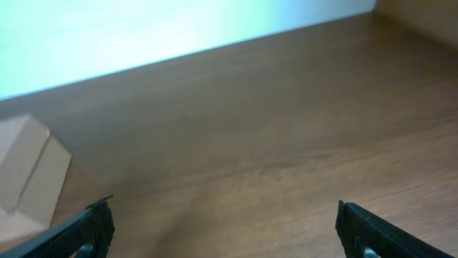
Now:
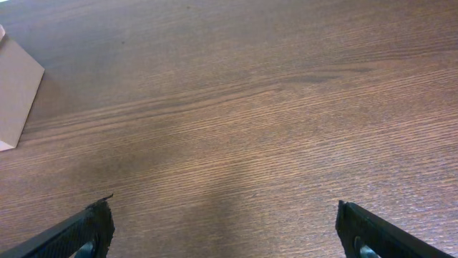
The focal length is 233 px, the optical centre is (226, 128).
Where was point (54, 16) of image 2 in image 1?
[79, 108]
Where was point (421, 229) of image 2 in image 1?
out of view
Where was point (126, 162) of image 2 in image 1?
[142, 239]
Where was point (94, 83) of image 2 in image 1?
[113, 169]
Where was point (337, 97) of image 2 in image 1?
[305, 180]
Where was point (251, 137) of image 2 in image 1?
[241, 215]
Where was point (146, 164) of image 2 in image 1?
[158, 241]
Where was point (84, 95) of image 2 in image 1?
[105, 180]
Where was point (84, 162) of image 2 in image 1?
hidden
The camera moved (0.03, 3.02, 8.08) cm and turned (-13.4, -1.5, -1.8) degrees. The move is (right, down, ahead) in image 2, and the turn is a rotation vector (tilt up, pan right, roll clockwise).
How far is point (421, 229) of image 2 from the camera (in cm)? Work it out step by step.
Match in image 1: out of view, so can't triangulate
Depth by eye ≈ 16.3 cm
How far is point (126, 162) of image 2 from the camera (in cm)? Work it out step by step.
Match in image 1: (142, 239)
Lens distortion: small
Corrected for the turn = (142, 239) rotated by (13.4, 1.5, 1.8) degrees = (153, 175)
Disparity in x = 153 − 126 = 27 px
Pixels from centre = 153 − 226 = -73 px
Depth = (focal length × move right − pixels from centre × move ahead) / disparity = (233 × 0.03 − (-73) × 8.08) / 27 = (6.99 − (-589.84)) / 27 = 596.83 / 27 = 22.1 cm
